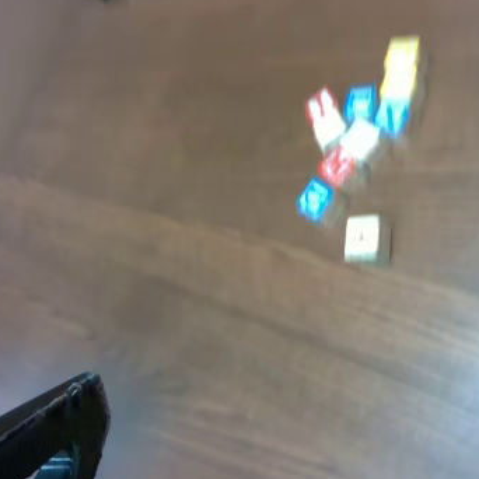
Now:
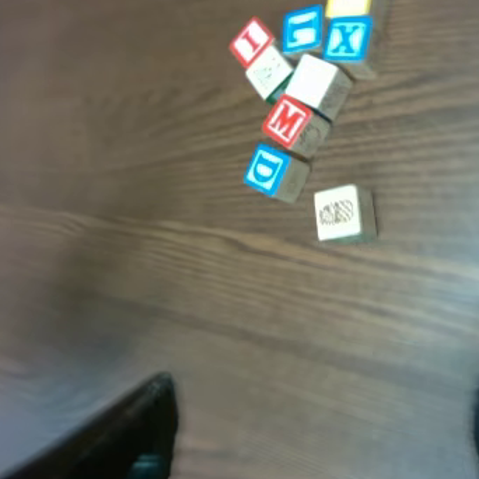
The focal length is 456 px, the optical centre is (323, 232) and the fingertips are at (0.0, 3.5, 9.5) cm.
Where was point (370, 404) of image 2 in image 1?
[362, 390]
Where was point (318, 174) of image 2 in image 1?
[354, 208]
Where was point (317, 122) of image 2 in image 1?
[358, 169]
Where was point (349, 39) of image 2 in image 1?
[391, 114]
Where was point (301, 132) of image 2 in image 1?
[345, 175]
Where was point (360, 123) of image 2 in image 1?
[391, 175]
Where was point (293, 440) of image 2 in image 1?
[295, 413]
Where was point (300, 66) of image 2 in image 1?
[353, 127]
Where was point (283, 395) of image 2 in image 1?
[295, 375]
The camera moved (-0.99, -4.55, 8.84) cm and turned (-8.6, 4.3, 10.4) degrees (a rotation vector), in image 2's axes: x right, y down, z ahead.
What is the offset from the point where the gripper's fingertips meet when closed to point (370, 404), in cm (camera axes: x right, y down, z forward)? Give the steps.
Match in image 1: (362, 390)
Lens distortion: small
Without the rotation = (362, 390) rotated by (8.6, -4.3, -10.4) degrees = (348, 310)
Disparity in y = 310 - 404 = -94 px
Pixels from centre = 310 - 232 = 78 px
Depth = (focal length * move down - pixels from centre * move ahead) / disparity = (456 * (-4.55) - 78 * 8.84) / (-94) = (-2074.8 - 689.52) / (-94) = -2764.32 / (-94) = 29.4 cm
Right of the camera = (x - centre x) * depth / focal length = (370 - 323) * 29.4 / 456 = 3.0 cm
Down from the camera = (y - centre y) * depth / focal length = (404 - 232) * 29.4 / 456 = 11.1 cm
From the fingertips = (right, down, depth) - fingertips = (3.0, 11.1, 29.4) - (0.0, 3.5, 9.5) = (3.0, 7.6, 19.9) cm
Between the fingers? no
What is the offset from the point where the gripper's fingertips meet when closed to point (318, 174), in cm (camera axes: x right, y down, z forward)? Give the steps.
Match in image 1: (354, 208)
Lens distortion: small
Without the rotation = (354, 208) rotated by (8.6, -4.3, -10.4) degrees = (309, 137)
Disparity in y = 137 - 174 = -37 px
Pixels from centre = 137 - 232 = -95 px
Depth = (focal length * move down - pixels from centre * move ahead) / disparity = (456 * (-4.55) - (-95) * 8.84) / (-37) = (-2074.8 - (-839.8)) / (-37) = -1235 / (-37) = 33.4 cm
Right of the camera = (x - centre x) * depth / focal length = (318 - 323) * 33.4 / 456 = -0.4 cm
Down from the camera = (y - centre y) * depth / focal length = (174 - 232) * 33.4 / 456 = -4.2 cm
From the fingertips = (right, down, depth) - fingertips = (-0.4, -4.2, 33.4) - (0.0, 3.5, 9.5) = (-0.4, -7.7, 23.9) cm
Between the fingers? no
